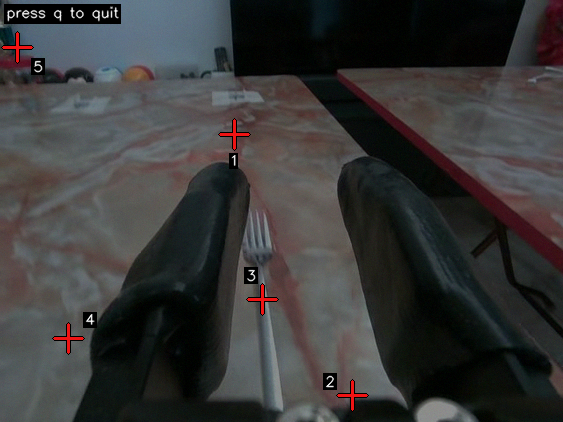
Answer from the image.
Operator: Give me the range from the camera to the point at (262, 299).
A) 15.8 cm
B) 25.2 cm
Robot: B)
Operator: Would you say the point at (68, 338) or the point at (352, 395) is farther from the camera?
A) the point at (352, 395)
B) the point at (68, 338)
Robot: B)
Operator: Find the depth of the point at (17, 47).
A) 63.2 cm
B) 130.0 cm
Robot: B)
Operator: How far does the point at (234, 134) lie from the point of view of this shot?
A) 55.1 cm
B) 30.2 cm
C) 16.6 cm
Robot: A)
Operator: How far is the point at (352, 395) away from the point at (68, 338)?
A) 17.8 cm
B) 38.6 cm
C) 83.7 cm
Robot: A)
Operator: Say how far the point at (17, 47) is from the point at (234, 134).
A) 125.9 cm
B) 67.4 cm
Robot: A)
